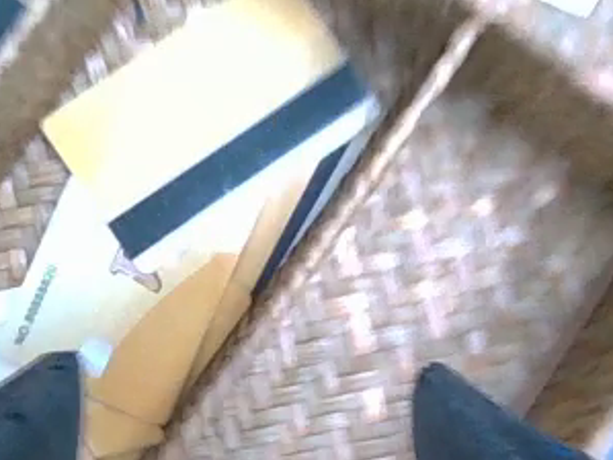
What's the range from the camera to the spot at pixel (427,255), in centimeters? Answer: 27.0 centimeters.
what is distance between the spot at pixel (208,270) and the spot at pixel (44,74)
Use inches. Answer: 2.8 inches.
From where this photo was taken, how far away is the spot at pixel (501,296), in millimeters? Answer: 272 millimeters.
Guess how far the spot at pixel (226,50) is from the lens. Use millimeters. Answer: 262 millimeters.
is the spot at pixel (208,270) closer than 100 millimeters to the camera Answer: Nope.
